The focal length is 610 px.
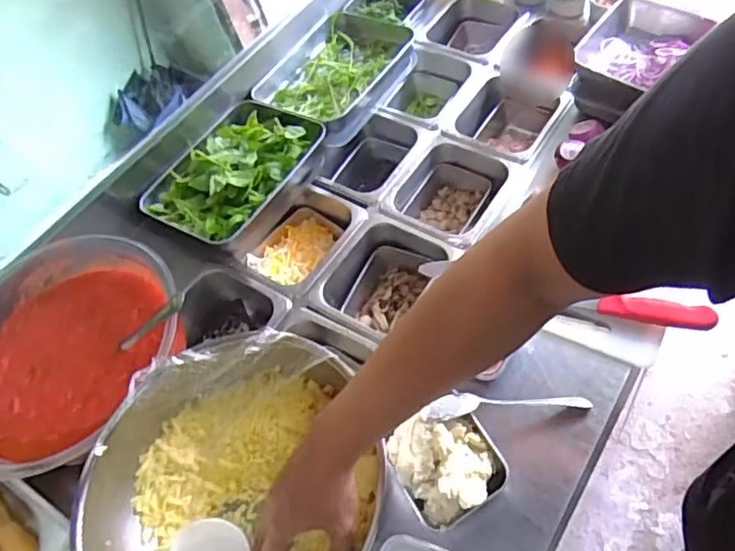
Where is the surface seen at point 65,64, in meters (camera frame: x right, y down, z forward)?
(-0.867, -0.622, 1.896)

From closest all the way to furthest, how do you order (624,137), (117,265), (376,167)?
(624,137), (117,265), (376,167)

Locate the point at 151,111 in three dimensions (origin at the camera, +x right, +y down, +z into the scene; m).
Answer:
(-0.712, -0.559, 2.158)

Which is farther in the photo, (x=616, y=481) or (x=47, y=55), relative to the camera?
(x=47, y=55)

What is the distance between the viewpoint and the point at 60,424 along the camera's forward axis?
0.753m

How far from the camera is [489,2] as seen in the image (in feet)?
3.667

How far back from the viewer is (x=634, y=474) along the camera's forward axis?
1.360m

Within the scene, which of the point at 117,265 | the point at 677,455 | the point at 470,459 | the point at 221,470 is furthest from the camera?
the point at 677,455

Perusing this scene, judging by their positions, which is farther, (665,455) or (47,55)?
(47,55)

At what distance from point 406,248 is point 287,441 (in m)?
0.336

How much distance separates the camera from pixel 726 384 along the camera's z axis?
1.415 m

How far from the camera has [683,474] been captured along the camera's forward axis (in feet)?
4.390

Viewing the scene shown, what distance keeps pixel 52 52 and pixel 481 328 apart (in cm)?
182.1

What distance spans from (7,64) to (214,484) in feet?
5.173

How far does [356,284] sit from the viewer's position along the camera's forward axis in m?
0.904

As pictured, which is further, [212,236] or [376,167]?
[376,167]

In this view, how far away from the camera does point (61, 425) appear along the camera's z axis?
0.752 meters

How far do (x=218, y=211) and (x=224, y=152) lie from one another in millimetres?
99

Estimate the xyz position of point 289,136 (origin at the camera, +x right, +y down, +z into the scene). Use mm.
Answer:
(-113, -213, 944)

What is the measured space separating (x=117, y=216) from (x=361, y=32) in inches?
20.54

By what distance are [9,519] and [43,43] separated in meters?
1.487

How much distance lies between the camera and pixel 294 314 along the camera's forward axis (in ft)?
2.737

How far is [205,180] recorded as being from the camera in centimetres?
94.4
